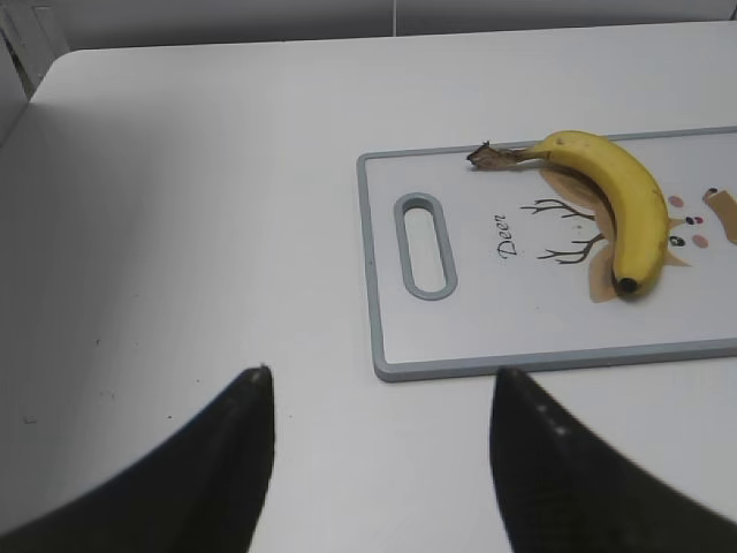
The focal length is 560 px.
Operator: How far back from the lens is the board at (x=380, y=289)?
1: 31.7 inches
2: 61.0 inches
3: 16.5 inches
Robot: 3
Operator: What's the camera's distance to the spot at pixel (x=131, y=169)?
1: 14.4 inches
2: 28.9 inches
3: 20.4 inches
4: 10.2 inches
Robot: 3
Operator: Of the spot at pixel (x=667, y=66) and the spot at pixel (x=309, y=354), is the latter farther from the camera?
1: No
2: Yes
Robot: 1
